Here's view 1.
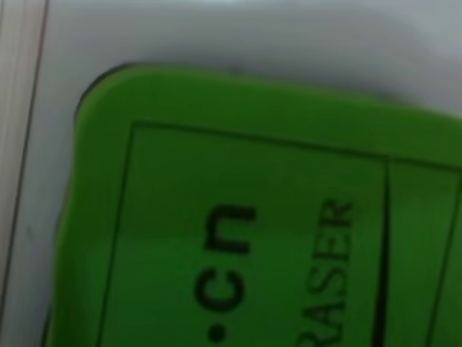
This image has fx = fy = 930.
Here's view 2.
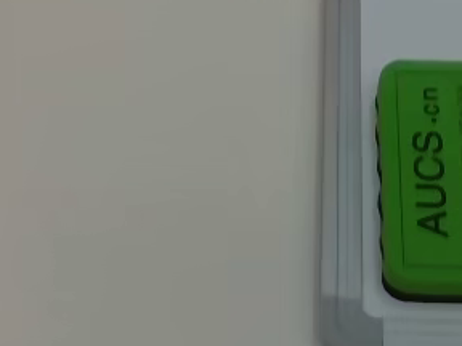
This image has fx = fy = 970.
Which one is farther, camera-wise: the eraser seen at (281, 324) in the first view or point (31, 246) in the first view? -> Point (31, 246) in the first view
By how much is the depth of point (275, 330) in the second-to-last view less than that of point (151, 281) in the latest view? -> 286 millimeters
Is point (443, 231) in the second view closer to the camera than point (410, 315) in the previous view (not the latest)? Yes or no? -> No
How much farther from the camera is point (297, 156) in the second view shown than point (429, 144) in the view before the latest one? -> 322 millimeters
